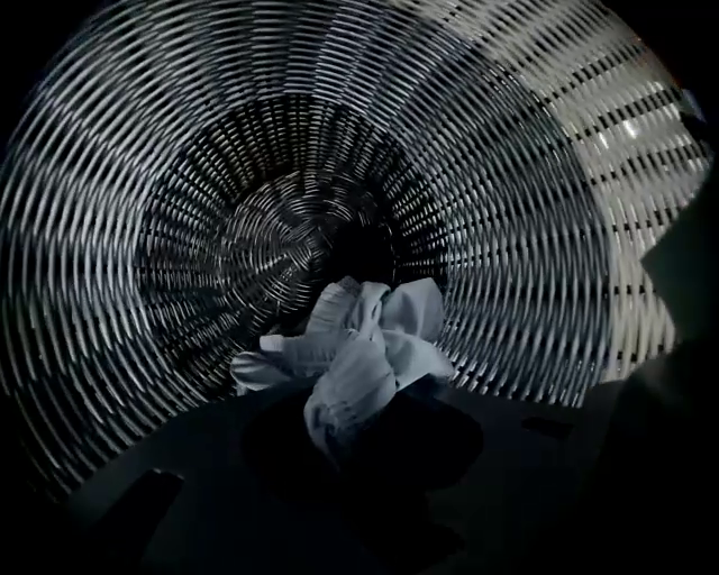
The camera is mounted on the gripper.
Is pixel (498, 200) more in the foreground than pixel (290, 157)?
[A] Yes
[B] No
A
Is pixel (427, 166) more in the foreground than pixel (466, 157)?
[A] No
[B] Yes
A
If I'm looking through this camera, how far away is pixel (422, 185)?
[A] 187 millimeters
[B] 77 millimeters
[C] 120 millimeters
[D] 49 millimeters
A
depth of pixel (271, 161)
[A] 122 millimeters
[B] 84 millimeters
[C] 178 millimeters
C
